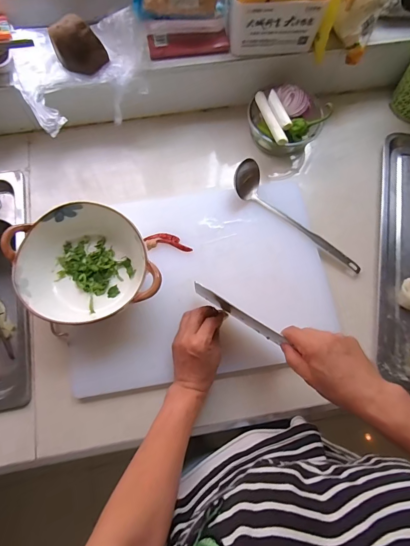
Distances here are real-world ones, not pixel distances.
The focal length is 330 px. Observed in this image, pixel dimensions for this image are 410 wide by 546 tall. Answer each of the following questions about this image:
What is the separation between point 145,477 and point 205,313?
0.718ft

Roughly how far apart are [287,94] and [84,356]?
0.588 metres

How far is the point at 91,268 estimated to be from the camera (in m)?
0.544

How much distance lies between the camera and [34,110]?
51.9 centimetres

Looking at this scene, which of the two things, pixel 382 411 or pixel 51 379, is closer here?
pixel 382 411

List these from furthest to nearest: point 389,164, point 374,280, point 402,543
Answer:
1. point 389,164
2. point 374,280
3. point 402,543

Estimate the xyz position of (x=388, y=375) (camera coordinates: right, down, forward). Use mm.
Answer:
(291, 162, 538)

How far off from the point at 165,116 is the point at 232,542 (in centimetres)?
69.2

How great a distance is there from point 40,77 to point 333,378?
25.28 inches

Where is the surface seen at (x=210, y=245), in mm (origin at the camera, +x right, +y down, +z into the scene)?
(9, -50, 588)

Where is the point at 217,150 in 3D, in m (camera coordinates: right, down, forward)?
(0.025, -0.253, 0.674)

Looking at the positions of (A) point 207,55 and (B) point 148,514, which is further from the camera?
(A) point 207,55

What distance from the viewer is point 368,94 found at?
71.4cm

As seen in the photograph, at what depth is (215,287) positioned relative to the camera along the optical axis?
0.576 metres

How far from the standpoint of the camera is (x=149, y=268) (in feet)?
1.601

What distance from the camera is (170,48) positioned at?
1.915 feet

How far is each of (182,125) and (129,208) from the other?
21.8 centimetres

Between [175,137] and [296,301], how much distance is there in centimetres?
41.0

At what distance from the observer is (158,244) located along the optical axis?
579 mm

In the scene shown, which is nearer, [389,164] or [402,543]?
[402,543]

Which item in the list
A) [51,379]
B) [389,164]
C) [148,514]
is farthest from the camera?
[389,164]

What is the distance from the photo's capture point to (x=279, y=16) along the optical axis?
52.7cm

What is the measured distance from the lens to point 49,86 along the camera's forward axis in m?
0.555
